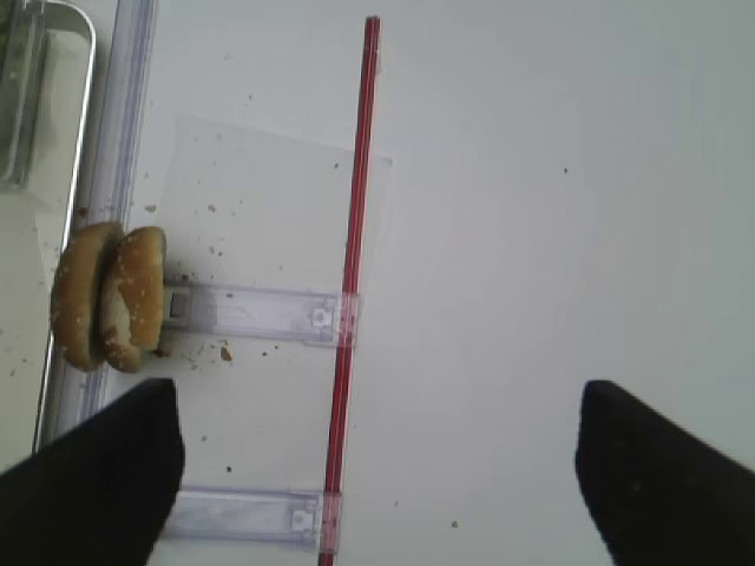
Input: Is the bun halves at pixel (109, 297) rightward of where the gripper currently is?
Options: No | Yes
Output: No
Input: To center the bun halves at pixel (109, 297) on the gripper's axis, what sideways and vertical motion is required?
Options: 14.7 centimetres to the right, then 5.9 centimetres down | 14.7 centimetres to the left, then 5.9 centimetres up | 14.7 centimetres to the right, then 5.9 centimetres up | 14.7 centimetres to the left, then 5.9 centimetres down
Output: 14.7 centimetres to the left, then 5.9 centimetres down
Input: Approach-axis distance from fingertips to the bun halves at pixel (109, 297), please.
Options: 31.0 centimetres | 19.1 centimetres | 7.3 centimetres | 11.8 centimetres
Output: 19.1 centimetres
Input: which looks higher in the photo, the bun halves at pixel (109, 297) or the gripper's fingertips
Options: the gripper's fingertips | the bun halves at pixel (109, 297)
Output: the bun halves at pixel (109, 297)
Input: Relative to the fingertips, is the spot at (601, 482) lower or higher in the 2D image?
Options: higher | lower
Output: lower
